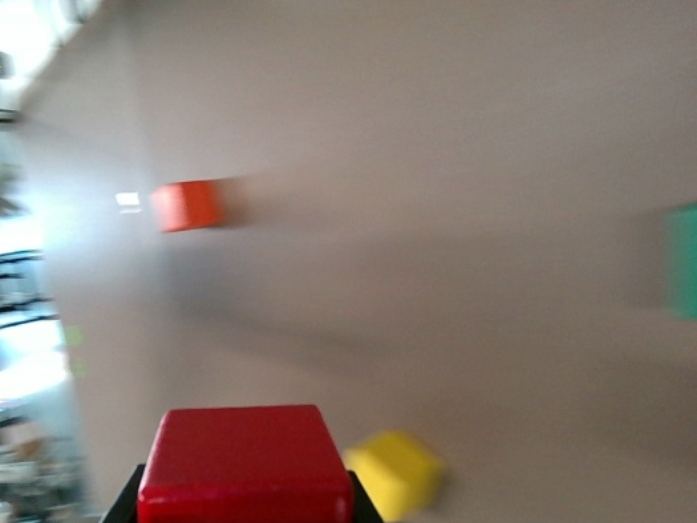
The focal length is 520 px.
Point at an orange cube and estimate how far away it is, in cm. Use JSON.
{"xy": [186, 205], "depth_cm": 57.1}
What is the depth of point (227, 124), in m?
0.543
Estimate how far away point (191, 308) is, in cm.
71.0
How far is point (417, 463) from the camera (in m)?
0.406
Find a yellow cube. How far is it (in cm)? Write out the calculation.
Pixel: (394, 471)
Opposite edges: (375, 434), (425, 507)
Span in pixels = √((425 - 375)² + (507 - 434)²) = 88 px
True span ≈ 7.3 cm
Depth = focal length × true span / span in pixels = 520 × 7.3 / 88 = 43.1 cm
